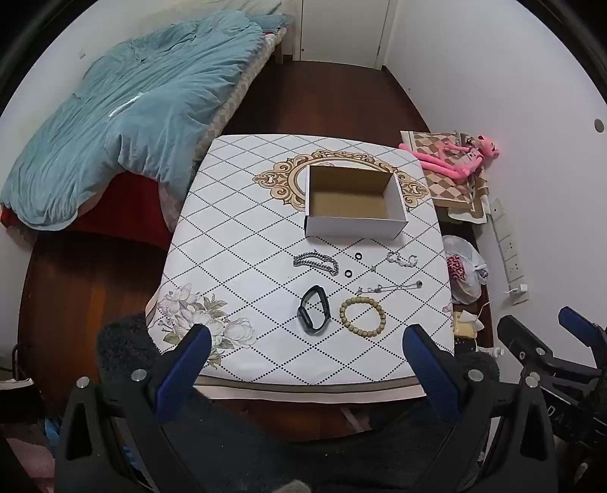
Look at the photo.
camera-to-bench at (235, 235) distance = 43.1 cm
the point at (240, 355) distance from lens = 34.4 cm
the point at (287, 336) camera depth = 36.3 cm
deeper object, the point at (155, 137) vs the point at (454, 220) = The point at (454, 220)
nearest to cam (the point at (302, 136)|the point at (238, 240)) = The point at (238, 240)
